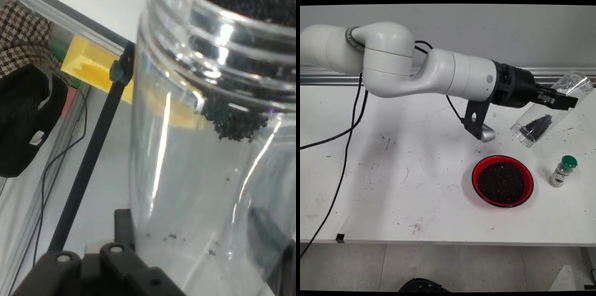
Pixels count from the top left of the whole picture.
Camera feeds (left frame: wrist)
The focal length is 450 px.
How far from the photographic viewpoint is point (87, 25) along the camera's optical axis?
78.1 centimetres

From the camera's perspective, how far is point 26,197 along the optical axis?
2.582m

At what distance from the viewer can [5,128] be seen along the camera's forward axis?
4.002 feet

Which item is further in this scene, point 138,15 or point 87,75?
point 87,75

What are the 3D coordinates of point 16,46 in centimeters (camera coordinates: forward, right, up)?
(123.3, -36.7, 28.5)

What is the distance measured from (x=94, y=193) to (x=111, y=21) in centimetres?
126.8

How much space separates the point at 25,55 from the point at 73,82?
3.964ft

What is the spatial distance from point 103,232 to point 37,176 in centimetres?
102.9

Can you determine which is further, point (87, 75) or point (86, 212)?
point (86, 212)

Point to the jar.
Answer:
[227, 157]

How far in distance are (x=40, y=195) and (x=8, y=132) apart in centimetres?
121.8

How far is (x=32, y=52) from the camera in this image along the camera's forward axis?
1263 mm

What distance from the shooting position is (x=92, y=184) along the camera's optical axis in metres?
1.877

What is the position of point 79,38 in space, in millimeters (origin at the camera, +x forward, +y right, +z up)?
(889, -137, 220)

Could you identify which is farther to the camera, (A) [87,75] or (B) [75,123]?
(B) [75,123]

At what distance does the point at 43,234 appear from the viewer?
88.81 inches

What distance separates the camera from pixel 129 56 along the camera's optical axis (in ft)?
2.338

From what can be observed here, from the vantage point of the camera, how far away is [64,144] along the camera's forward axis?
2473mm
